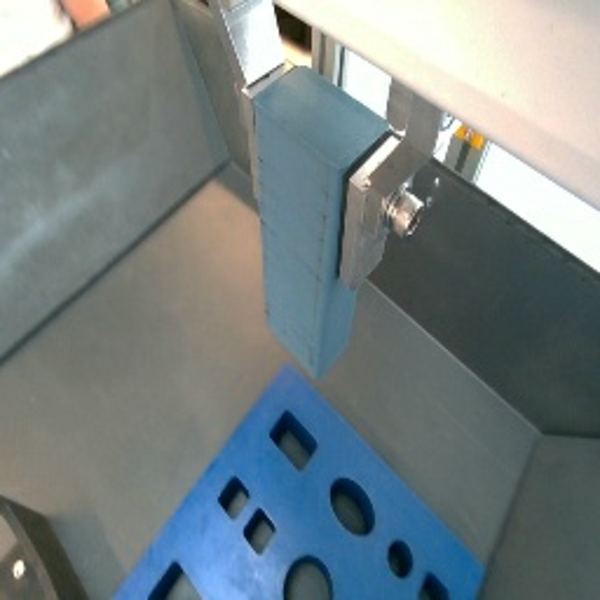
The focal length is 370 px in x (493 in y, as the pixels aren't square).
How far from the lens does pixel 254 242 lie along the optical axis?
0.53 meters

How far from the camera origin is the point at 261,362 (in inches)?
17.56

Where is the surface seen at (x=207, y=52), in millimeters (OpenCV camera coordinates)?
(-122, -264, 518)

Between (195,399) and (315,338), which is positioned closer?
(315,338)

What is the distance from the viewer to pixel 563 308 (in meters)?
0.34

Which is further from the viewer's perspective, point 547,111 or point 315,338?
point 315,338

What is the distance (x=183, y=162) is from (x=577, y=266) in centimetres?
49.8

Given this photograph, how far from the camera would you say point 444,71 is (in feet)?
0.23

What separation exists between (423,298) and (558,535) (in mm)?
218

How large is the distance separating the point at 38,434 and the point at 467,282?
1.623 feet

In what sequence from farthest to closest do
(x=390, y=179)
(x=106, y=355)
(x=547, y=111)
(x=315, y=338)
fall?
(x=106, y=355)
(x=315, y=338)
(x=390, y=179)
(x=547, y=111)

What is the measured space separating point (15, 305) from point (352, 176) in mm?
500

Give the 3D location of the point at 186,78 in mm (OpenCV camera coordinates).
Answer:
(-161, -250, 547)

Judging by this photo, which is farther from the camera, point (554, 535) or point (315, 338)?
point (554, 535)

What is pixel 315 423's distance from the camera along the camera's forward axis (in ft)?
1.19

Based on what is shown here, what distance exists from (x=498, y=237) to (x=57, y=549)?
1.580 ft

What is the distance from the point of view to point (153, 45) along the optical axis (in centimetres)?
51.4

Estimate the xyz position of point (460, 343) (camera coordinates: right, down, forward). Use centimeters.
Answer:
(20.1, 3.9, 43.7)

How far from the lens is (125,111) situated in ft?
1.65

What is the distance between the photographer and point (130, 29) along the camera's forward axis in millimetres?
493

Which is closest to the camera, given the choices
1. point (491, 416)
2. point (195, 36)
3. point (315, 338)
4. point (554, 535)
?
point (315, 338)

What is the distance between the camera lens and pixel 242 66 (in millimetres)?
120

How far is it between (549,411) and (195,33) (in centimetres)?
57.5
